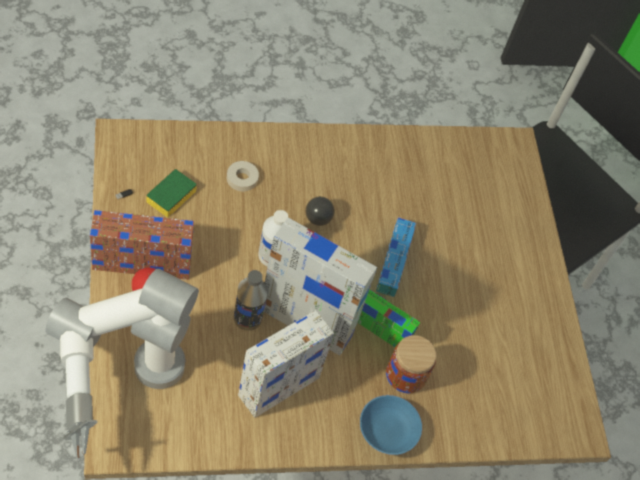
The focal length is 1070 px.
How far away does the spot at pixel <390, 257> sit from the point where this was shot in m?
2.35 m
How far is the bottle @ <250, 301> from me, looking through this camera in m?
2.14 m
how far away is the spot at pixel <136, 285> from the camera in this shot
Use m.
2.20 m
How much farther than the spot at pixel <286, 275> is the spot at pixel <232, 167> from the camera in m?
0.33 m
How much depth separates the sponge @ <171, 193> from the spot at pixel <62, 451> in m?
0.66 m
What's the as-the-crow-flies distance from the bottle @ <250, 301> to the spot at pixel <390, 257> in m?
0.37 m
